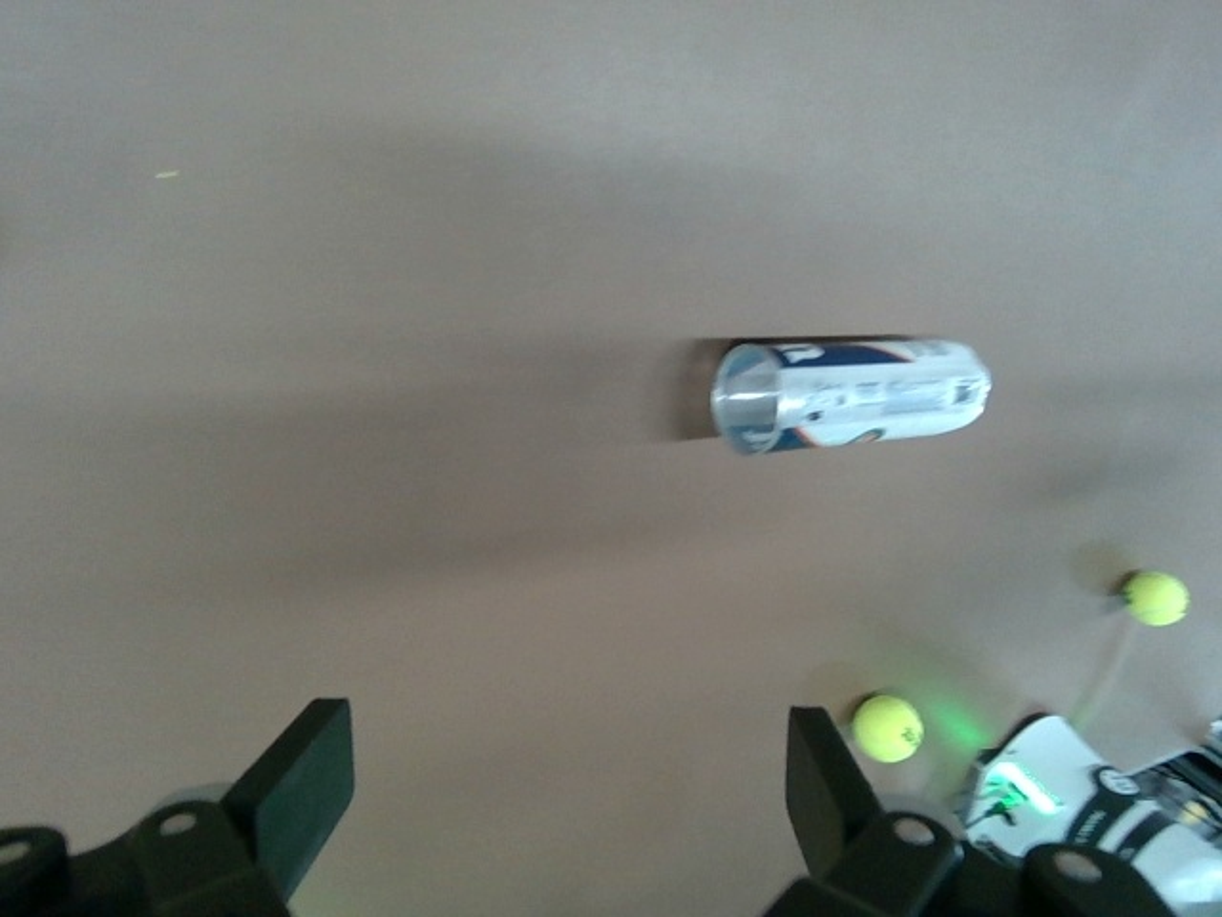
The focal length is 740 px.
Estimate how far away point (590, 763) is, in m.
0.639
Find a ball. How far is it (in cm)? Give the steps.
Location: (888, 730)
Opposite edges: (854, 728), (923, 728)
Size in the image = 923 − 854 = 69 px
Real size ≈ 7.1 cm
Distance from the camera = focal length × real size ÷ size in the image = 740 × 7.1 ÷ 69 = 76.1 cm
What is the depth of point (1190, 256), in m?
0.734
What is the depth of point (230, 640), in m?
0.446
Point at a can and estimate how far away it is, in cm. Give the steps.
Location: (783, 396)
Opposite edges: (848, 342), (852, 441)
Size in the image = √((852 − 848)² + (441 − 342)²) = 99 px
Real size ≈ 6.9 cm
Distance from the camera = focal length × real size ÷ size in the image = 740 × 6.9 ÷ 99 = 51.6 cm
